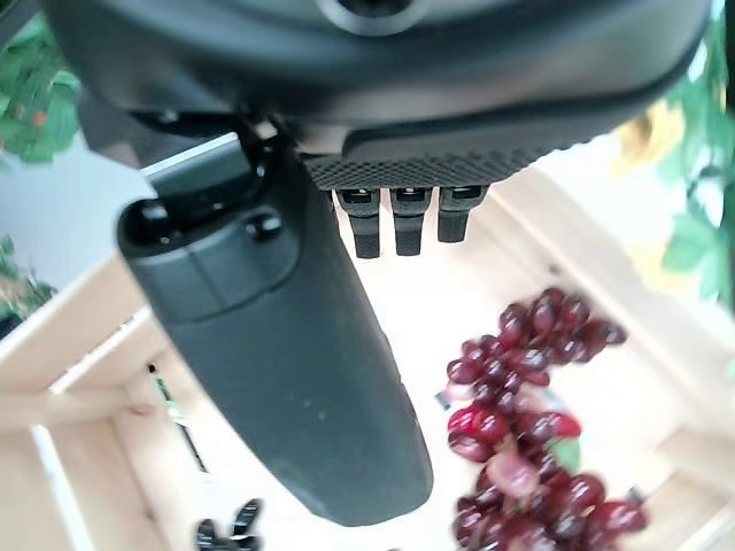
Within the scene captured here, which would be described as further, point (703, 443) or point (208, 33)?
point (703, 443)

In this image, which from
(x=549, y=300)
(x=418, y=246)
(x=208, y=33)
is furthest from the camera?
(x=549, y=300)

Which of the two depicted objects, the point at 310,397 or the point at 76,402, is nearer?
the point at 310,397

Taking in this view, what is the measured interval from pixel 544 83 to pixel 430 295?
222mm

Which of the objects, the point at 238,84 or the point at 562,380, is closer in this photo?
the point at 238,84

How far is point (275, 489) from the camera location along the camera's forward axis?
269 mm

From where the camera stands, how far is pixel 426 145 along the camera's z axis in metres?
0.061

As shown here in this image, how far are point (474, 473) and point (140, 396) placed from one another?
285 mm

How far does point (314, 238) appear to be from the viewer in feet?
0.208

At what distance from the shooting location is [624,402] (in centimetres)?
21.6

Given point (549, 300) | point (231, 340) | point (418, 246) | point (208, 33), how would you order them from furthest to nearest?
point (549, 300)
point (418, 246)
point (231, 340)
point (208, 33)

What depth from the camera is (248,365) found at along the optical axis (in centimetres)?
6.6

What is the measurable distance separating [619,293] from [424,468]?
166mm

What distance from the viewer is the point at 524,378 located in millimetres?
230

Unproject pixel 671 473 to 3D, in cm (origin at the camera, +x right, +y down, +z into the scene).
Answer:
(18.6, 11.4, 20.3)

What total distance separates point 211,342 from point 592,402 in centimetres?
24.7

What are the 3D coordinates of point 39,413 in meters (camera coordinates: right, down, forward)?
(-0.241, 0.096, 0.255)

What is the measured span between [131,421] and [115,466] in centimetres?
3.6

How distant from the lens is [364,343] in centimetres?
7.8

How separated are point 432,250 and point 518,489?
0.538 feet

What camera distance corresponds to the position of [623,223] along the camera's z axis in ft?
0.597

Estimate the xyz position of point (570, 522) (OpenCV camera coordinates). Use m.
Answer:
(0.115, 0.132, 0.189)

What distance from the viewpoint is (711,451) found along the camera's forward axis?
0.610 feet
